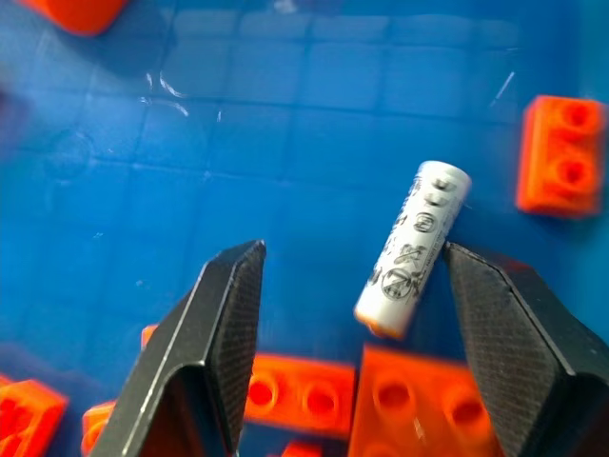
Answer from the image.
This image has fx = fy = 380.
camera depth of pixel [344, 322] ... 116 mm
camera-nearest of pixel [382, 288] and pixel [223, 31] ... pixel [382, 288]
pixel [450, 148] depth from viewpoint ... 125 mm
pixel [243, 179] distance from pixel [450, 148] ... 73 mm
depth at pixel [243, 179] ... 139 mm
